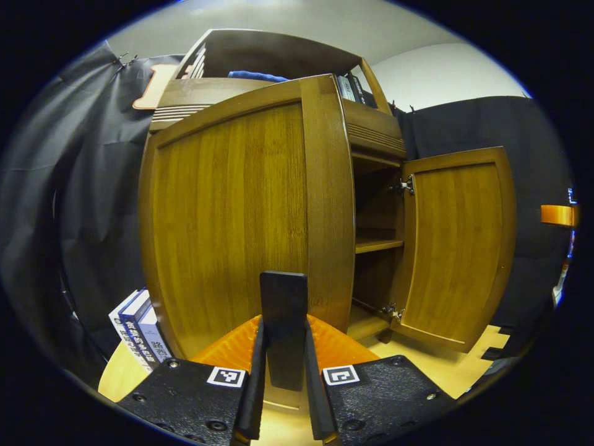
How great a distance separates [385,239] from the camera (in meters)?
0.490

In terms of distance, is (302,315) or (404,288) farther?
(404,288)

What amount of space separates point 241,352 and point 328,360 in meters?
0.044

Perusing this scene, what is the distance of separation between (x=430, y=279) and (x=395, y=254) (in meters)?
0.128

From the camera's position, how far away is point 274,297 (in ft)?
0.372

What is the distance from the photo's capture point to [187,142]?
0.548 ft

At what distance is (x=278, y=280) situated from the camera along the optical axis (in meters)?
0.114

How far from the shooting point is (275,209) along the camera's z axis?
0.142 meters

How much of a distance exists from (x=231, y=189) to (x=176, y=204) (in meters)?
0.076

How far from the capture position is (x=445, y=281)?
1.044 feet

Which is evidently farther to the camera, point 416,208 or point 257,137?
point 416,208

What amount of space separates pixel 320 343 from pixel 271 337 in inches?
1.51

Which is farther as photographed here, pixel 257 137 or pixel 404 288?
pixel 404 288

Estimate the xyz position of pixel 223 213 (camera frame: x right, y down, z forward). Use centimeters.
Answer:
(-6.0, -0.9, 15.2)

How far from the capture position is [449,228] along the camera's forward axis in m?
0.315

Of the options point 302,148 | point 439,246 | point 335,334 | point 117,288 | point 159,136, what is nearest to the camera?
point 335,334

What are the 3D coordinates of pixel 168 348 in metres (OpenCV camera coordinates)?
(-0.215, 0.247, 0.219)

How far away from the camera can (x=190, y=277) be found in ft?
0.550

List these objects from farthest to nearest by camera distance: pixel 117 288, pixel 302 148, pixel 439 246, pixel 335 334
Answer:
1. pixel 117 288
2. pixel 439 246
3. pixel 302 148
4. pixel 335 334

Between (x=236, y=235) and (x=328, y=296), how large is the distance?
0.284ft

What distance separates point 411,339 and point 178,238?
2.246 feet

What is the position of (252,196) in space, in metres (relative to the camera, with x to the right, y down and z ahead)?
(-0.033, -0.023, 0.145)

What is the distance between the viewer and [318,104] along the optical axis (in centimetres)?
12.7
